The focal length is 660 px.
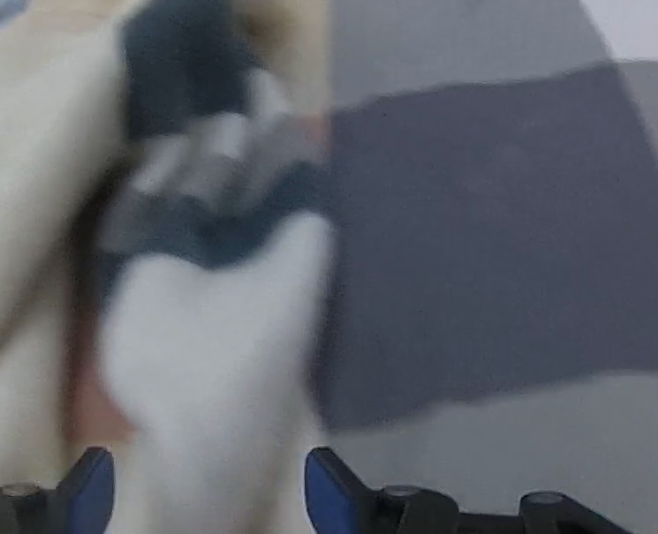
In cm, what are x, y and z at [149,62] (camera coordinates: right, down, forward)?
(-8.1, -9.7, 28.9)

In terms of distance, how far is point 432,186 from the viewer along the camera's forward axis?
30.1 centimetres

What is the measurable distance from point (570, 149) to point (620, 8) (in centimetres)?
14.5

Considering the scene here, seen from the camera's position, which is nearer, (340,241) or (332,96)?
(340,241)

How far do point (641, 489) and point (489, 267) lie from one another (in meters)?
0.110

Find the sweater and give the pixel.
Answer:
[197, 396]

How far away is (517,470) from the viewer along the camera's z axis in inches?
8.20

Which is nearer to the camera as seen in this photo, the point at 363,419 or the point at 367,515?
the point at 367,515

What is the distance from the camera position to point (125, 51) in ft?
0.939

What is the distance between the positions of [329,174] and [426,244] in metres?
0.071

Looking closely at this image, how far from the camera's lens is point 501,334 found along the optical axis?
0.802 ft

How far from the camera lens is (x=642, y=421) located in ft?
0.684

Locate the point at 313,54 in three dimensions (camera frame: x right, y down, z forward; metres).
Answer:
(-0.007, -0.135, 0.403)

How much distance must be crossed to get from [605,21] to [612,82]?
6.8cm

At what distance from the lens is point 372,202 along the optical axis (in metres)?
0.305

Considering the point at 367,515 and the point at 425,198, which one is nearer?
the point at 367,515

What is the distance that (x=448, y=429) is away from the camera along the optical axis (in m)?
0.225

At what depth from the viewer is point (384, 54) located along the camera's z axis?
380 millimetres

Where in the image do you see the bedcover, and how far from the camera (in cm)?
(507, 156), 30.1 cm
